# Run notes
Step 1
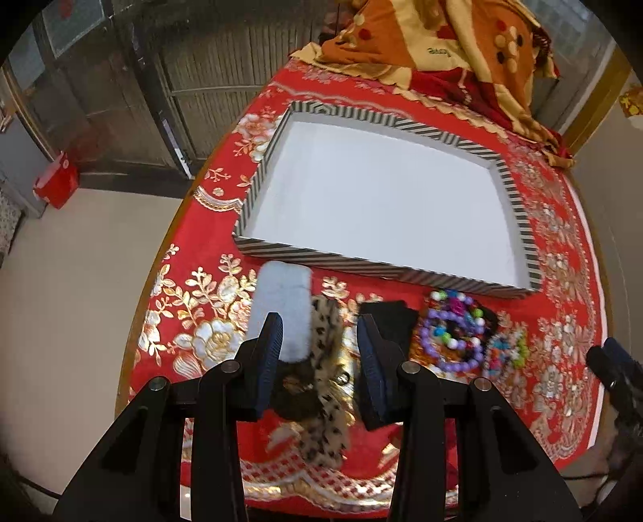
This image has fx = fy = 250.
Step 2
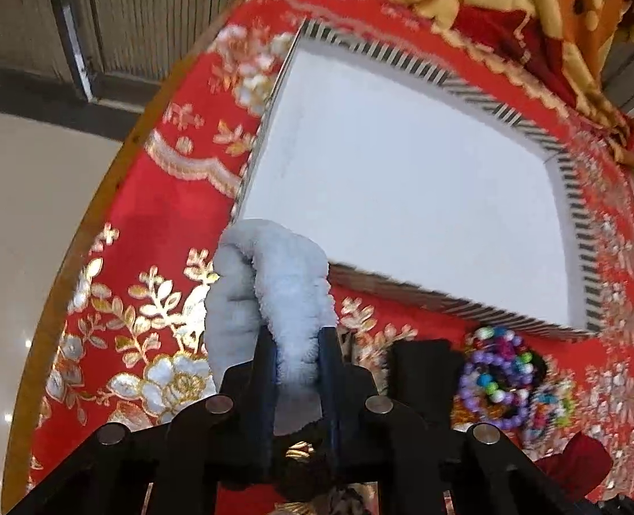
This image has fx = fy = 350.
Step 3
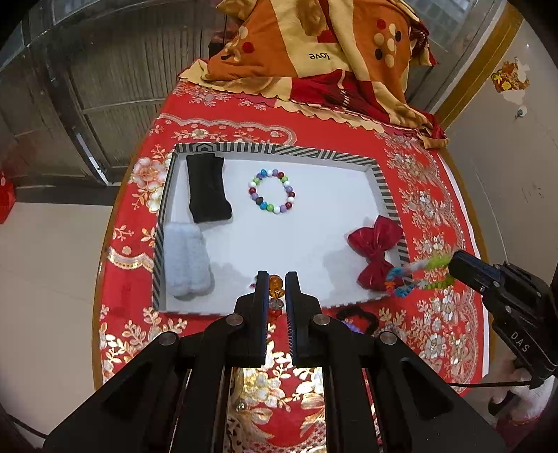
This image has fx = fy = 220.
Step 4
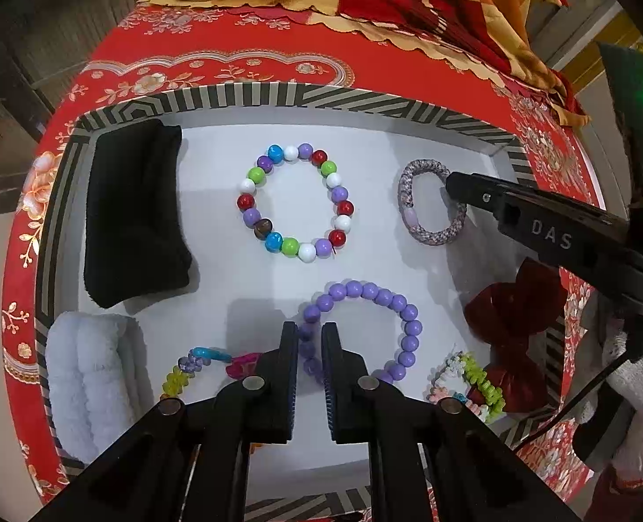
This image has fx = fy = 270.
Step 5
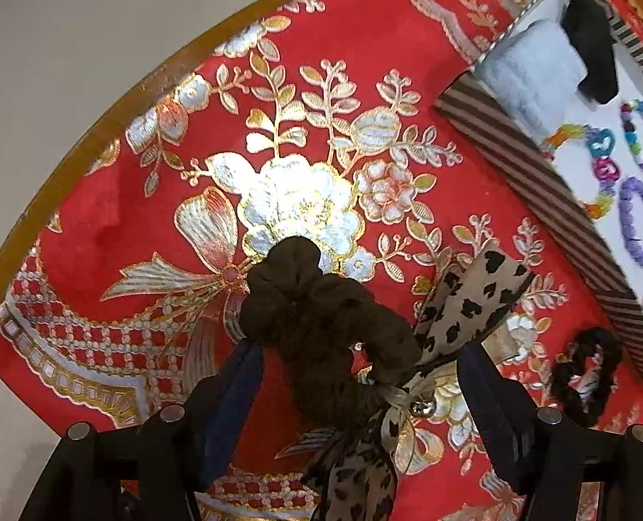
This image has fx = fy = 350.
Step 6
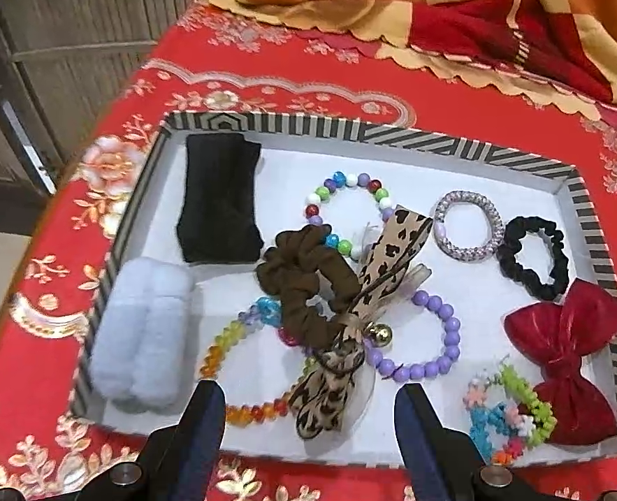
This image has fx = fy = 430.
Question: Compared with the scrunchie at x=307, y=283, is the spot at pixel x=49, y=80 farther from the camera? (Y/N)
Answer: Y

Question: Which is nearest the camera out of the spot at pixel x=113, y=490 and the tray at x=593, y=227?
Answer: spot at pixel x=113, y=490

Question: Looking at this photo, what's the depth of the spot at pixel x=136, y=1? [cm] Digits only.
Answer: 71.8

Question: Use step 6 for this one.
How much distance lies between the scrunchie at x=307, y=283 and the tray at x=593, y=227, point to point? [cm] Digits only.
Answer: 22.4

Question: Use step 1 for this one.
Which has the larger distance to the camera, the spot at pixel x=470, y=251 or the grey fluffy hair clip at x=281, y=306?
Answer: spot at pixel x=470, y=251

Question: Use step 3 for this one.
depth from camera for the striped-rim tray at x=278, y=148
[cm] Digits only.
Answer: 31.0

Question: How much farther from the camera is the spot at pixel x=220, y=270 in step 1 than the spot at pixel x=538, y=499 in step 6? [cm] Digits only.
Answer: 16.5

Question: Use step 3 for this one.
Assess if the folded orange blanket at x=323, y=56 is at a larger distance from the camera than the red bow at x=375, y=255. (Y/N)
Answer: Y

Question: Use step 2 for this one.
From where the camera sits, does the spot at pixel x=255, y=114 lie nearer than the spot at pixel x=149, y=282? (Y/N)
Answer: N

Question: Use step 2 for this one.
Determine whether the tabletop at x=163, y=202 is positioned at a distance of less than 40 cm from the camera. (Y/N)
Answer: Y

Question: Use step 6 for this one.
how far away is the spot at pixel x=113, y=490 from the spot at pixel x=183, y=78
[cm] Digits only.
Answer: 38.7

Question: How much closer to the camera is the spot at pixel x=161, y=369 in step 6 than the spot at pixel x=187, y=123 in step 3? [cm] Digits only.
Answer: 13.4

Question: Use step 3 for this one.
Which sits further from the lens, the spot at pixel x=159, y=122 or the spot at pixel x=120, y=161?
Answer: spot at pixel x=120, y=161

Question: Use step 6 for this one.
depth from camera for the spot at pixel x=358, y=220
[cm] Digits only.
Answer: 29.9

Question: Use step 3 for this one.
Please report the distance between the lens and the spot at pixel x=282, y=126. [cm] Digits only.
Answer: 38.2

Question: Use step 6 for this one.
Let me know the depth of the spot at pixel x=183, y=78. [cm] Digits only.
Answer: 38.1

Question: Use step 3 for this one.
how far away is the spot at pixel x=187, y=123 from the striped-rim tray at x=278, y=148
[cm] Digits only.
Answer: 18.3

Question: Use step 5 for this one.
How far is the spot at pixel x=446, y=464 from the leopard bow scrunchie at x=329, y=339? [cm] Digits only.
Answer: 10.4

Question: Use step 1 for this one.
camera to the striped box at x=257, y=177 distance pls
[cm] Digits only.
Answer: 23.1

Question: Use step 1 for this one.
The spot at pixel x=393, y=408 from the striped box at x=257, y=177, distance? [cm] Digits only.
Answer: 22.7

